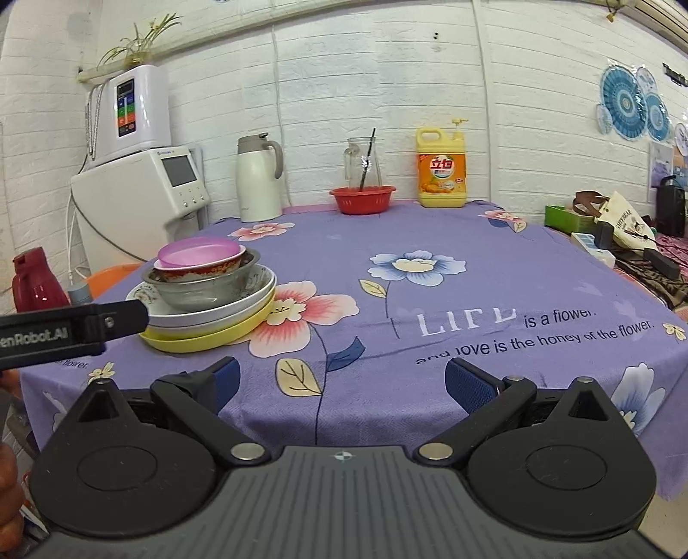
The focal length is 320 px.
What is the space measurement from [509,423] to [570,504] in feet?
0.117

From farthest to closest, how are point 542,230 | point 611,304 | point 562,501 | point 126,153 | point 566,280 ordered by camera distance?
point 126,153 > point 542,230 > point 566,280 > point 611,304 > point 562,501

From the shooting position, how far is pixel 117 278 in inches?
32.73

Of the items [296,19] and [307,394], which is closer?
[307,394]

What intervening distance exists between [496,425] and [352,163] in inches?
32.08

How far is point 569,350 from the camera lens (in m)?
0.228

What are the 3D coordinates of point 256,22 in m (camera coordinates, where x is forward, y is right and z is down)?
(0.748, -0.280, -0.820)

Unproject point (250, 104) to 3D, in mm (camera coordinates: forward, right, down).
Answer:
(888, -301, -561)

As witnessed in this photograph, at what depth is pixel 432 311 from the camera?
32.4 centimetres

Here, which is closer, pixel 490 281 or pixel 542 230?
pixel 490 281

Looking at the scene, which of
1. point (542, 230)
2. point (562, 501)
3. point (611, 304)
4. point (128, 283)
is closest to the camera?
point (562, 501)

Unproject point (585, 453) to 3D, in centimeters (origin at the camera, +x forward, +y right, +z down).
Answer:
(4.4, 5.0, 3.6)

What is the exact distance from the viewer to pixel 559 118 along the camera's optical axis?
2.695 feet

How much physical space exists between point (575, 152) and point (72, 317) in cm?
129.5

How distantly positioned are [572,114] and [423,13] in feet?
2.036

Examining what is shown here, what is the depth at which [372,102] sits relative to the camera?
0.873 m

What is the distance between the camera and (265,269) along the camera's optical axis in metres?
0.361

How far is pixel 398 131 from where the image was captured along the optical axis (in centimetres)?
90.3

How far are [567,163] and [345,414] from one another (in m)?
1.154

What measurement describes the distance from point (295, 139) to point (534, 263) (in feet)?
2.592

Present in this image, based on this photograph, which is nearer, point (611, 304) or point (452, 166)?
point (611, 304)

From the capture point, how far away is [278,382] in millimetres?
235

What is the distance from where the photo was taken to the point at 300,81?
857 mm
